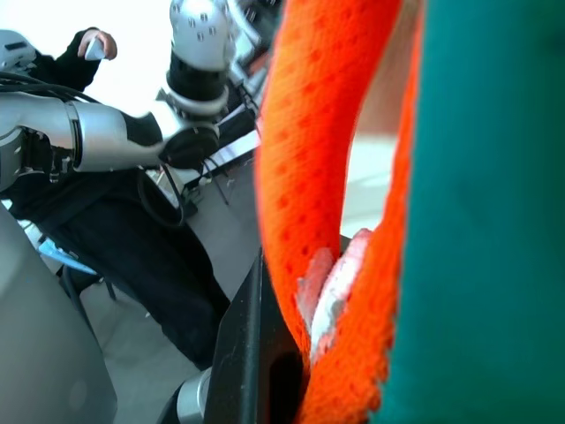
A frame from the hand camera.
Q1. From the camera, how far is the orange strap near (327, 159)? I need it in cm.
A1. 6.1 cm

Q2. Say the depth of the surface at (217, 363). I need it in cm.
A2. 6.6 cm

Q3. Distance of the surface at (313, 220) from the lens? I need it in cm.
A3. 6.1 cm

